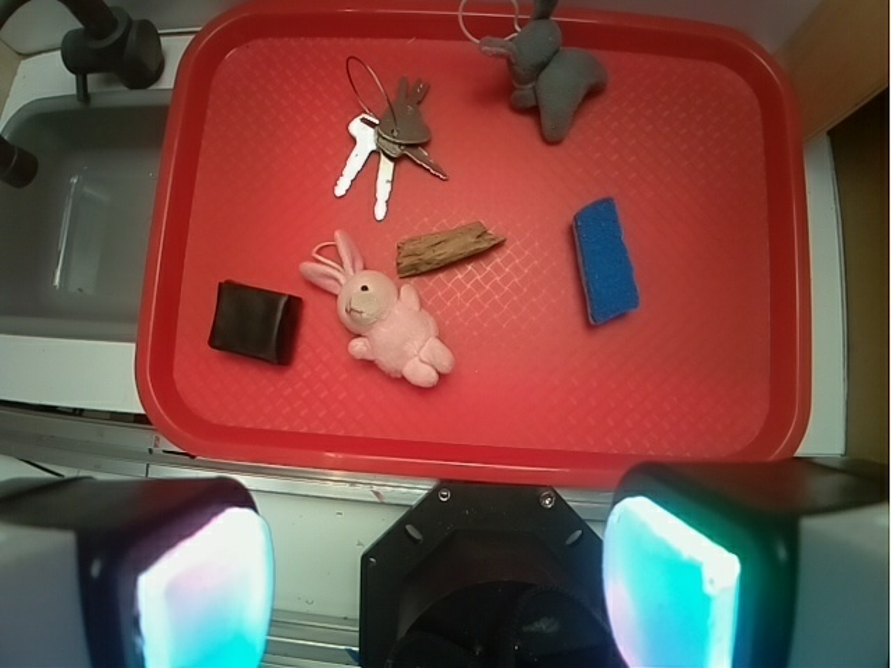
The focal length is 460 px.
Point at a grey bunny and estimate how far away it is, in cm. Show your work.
Pixel: (550, 77)
Endpoints: (511, 96), (578, 49)
Apparent span = √((578 − 511)² + (96 − 49)²) = 82 px
Real span ≈ 4.9 cm
Distance = focal length × real span ÷ apparent span = 460 × 4.9 ÷ 82 = 27.5 cm
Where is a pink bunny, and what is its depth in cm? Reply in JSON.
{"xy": [383, 312], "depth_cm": 25.7}
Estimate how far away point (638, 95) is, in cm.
30.0
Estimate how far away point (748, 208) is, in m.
0.292
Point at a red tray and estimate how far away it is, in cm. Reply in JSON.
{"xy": [696, 418], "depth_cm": 28.2}
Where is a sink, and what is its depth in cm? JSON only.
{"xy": [68, 235], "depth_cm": 30.7}
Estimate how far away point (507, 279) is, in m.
0.289
